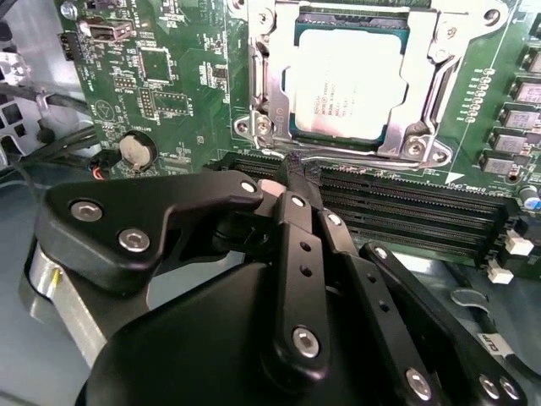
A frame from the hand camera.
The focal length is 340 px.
[request] The locking lever seen at (355, 161) — depth?
A. 16.2 cm
B. 8.6 cm
[reply] A
[request] The cpu cover seen at (397, 136) — depth?
A. 7.9 cm
B. 26.3 cm
C. 14.4 cm
[reply] C
[request] The coin battery seen at (136, 150) — depth?
A. 19.3 cm
B. 41.9 cm
C. 90.8 cm
[reply] A
[request] The spot at (62, 259) — depth?
A. 7.0 cm
B. 3.5 cm
C. 14.1 cm
D. 1.7 cm
[reply] A
[request] The spot at (197, 294) — depth?
A. 10.4 cm
B. 7.2 cm
[reply] B
